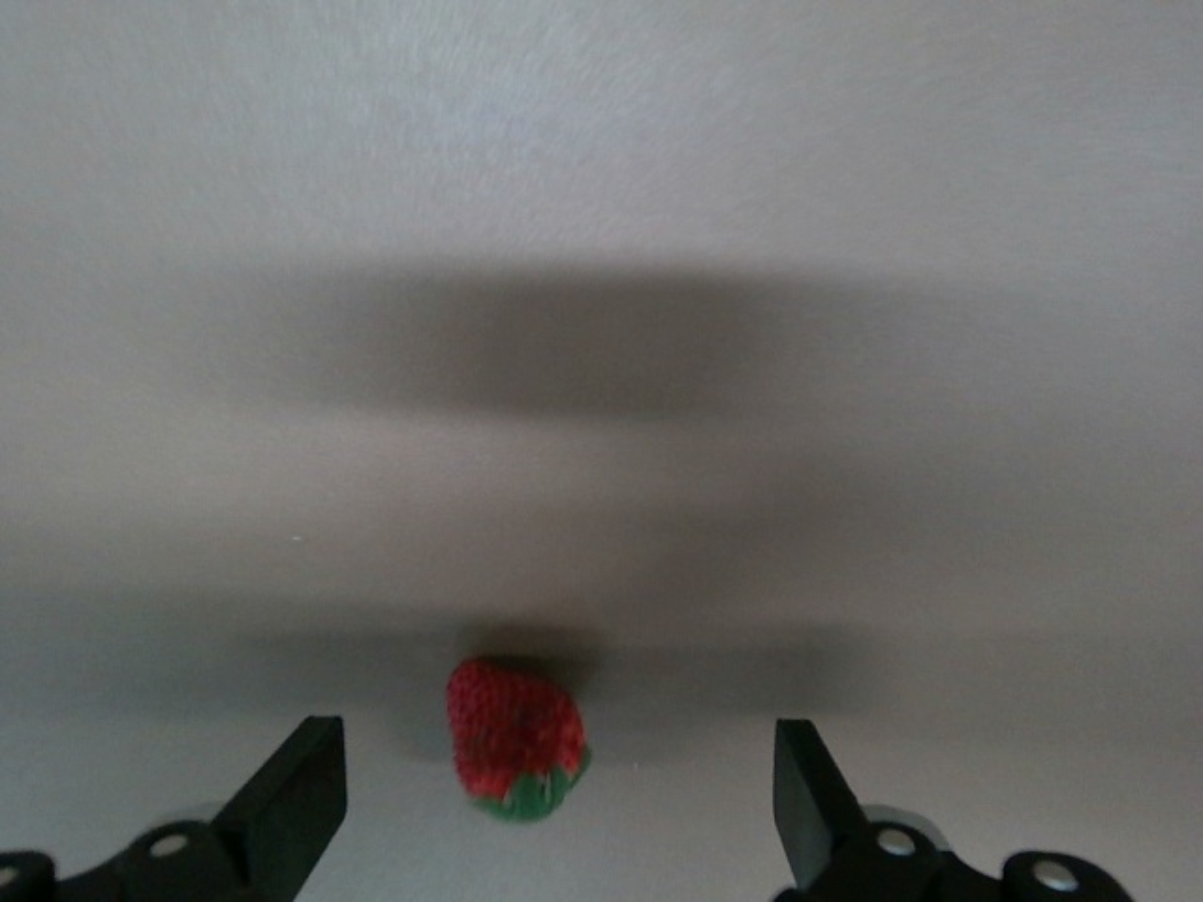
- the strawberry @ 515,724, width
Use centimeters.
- approx. 3.0cm
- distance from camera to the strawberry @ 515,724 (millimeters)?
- approx. 165mm
